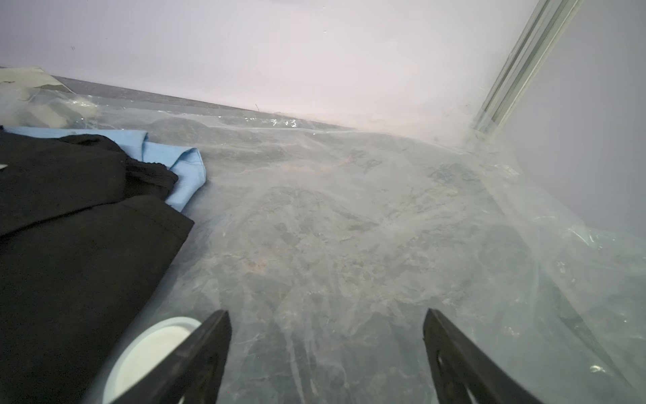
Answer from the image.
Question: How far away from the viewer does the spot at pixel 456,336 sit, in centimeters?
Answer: 7.7

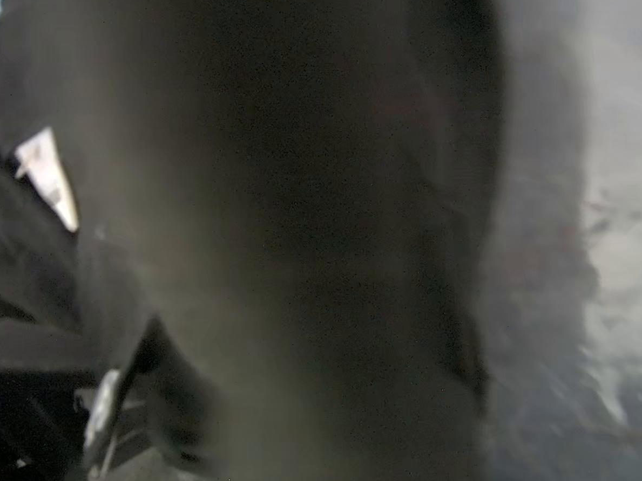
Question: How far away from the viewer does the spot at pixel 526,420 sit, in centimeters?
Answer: 7.7

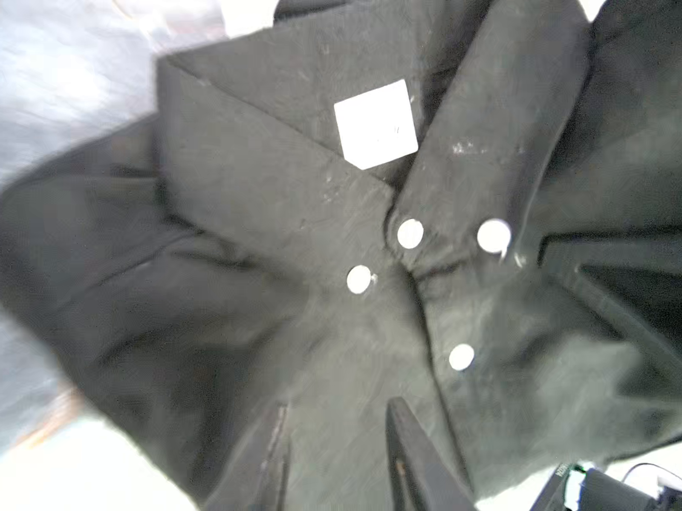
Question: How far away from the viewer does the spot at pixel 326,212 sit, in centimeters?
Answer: 12.5

